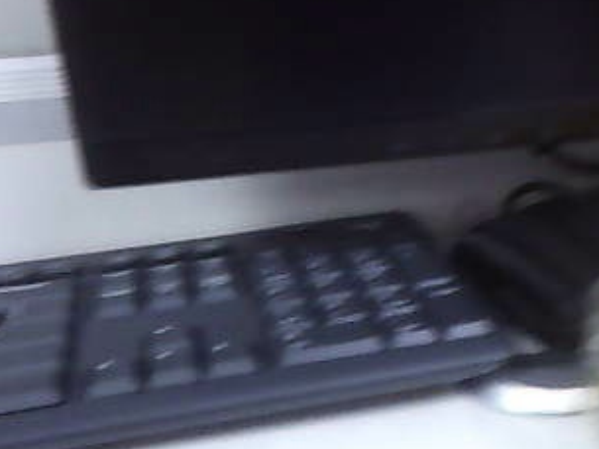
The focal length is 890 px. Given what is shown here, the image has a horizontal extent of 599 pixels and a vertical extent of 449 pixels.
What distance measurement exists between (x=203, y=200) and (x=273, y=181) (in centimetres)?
3.4

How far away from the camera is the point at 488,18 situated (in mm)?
298

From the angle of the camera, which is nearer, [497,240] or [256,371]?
[256,371]

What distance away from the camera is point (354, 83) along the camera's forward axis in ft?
0.991

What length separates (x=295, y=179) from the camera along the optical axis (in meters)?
0.418

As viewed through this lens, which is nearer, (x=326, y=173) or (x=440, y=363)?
(x=440, y=363)

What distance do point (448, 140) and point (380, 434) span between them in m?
0.105

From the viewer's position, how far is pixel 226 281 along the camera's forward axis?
1.171 ft

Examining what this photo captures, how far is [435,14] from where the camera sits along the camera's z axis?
29.6cm

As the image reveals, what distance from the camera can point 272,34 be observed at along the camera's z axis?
0.294 m

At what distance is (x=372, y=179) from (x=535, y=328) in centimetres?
12.1

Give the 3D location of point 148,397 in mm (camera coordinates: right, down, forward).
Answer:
(-48, 55, 286)

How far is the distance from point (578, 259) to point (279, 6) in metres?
0.148

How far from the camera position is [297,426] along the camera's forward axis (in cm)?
30.3

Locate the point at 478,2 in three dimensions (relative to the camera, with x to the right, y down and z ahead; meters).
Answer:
(0.059, -0.073, 0.296)

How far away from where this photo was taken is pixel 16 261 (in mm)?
409

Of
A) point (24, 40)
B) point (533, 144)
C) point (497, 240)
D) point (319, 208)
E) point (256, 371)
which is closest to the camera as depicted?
point (256, 371)

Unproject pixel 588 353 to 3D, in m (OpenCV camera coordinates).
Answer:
(0.096, 0.043, 0.291)

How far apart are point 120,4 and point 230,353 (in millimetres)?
118

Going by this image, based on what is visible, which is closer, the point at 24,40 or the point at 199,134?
the point at 199,134

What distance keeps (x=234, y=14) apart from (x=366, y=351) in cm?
11.9

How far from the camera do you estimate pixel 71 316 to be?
340mm

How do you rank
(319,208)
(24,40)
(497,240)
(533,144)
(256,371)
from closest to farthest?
(256,371), (533,144), (497,240), (24,40), (319,208)
